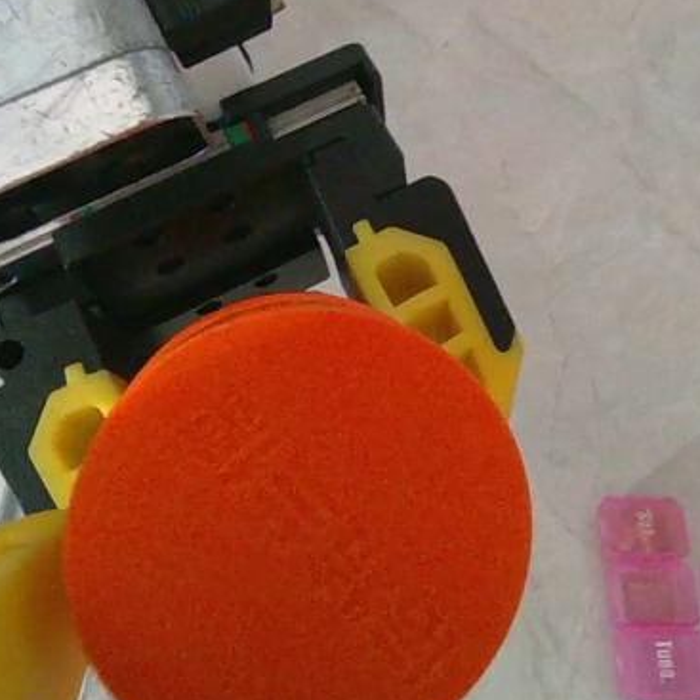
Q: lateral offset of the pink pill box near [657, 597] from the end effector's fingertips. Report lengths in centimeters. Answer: right by 10.9
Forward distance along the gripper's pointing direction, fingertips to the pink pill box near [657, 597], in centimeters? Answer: 16.7
